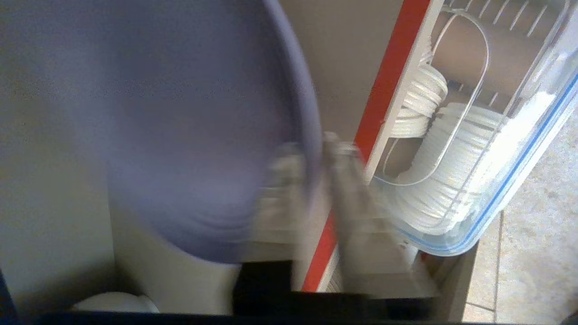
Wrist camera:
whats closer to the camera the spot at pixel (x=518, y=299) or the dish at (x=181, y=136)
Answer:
dish at (x=181, y=136)
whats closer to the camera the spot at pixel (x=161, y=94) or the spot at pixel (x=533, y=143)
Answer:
spot at pixel (x=161, y=94)
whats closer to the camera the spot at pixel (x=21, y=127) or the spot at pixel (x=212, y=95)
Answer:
spot at pixel (x=212, y=95)
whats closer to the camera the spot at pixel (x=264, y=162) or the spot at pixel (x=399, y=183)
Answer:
spot at pixel (x=264, y=162)
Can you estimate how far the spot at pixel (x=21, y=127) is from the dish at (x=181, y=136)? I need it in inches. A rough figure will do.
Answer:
8
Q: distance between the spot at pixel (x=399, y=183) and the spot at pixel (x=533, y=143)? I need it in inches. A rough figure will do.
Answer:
5
